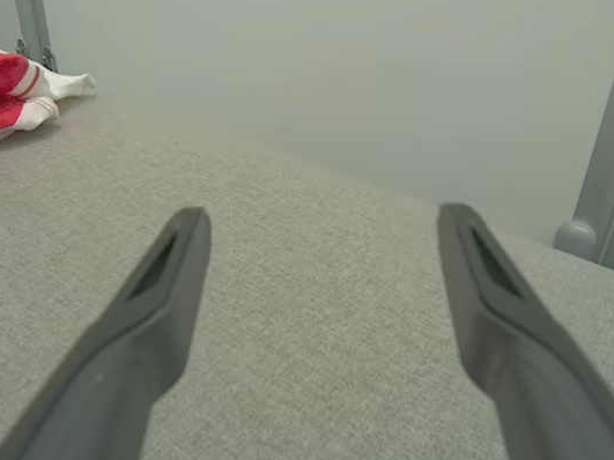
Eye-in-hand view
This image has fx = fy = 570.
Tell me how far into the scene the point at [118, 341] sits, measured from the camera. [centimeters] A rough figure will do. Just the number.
8
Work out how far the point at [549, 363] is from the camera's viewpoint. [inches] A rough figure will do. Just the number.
3
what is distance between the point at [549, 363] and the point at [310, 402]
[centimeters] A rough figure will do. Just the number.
15
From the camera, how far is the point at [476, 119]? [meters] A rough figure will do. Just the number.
0.62
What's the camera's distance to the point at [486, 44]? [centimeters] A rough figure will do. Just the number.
57
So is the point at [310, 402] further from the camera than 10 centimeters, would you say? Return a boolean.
true
